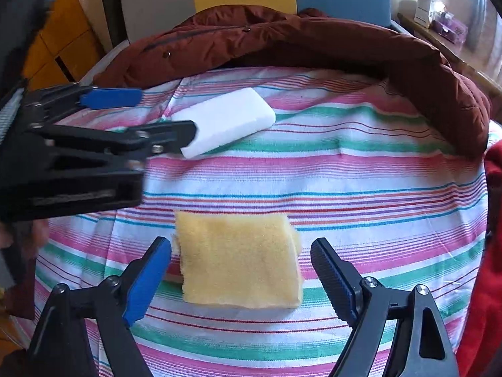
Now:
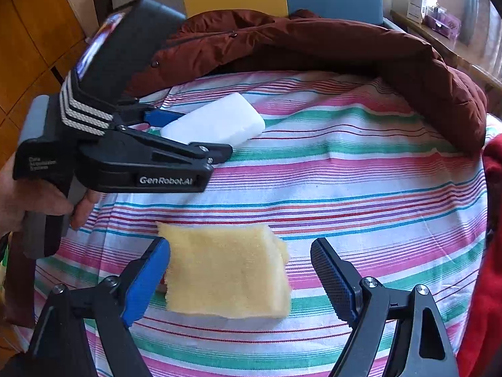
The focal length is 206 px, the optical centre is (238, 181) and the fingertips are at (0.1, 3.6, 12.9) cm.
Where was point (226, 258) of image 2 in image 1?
[244, 248]
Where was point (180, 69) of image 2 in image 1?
[192, 61]
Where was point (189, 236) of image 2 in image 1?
[206, 226]
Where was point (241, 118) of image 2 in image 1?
[253, 111]
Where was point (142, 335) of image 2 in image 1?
[151, 327]
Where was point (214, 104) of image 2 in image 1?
[226, 96]
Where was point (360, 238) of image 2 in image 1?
[368, 232]
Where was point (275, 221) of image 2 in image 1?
[288, 212]
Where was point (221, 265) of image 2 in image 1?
[238, 255]
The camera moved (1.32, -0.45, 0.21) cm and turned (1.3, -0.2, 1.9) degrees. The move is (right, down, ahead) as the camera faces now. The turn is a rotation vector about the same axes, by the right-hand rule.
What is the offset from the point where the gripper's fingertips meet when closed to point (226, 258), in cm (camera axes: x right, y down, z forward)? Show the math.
Match in image 1: (244, 248)
Lens distortion: small
With the camera's turn undone = (244, 248) rotated by (-1.3, 0.2, -1.9) degrees = (247, 253)
Parallax in x = 247 - 226 = 21 px
Pixels from centre = 247 - 238 = 9 px
Depth = (focal length * move right - pixels from centre * move ahead) / parallax = (206 * 1.32 - 9 * 0.21) / 21 = (271.92 - 1.89) / 21 = 270.03 / 21 = 12.9 cm
Right of the camera ~ -0.8 cm
Down from the camera ~ 5.1 cm
Offset = (right, down, depth) - fingertips = (-0.8, 5.1, 12.9) - (0.1, 3.6, 12.9) = (-0.9, 1.5, 0.0) cm
Is that point where the fingertips would close? maybe
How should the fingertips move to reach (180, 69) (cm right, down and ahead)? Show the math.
Match in image 1: (192, 61)
Lens distortion: significant, but it mostly cancels in the depth
With the camera's turn undone = (192, 61) rotated by (-1.3, 0.2, -1.9) degrees = (190, 69)
Parallax in x = 190 - 180 = 10 px
Pixels from centre = 190 - 238 = -48 px
Depth = (focal length * move right - pixels from centre * move ahead) / parallax = (206 * 1.32 - (-48) * 0.21) / 10 = (271.92 - (-10.08)) / 10 = 282 / 10 = 28.2 cm
Right of the camera ~ -9.2 cm
Down from the camera ~ -17.6 cm
Offset = (right, down, depth) - fingertips = (-9.2, -17.6, 28.2) - (0.1, 3.6, 12.9) = (-9.3, -21.2, 15.3) cm
Is that point where the fingertips would close? no
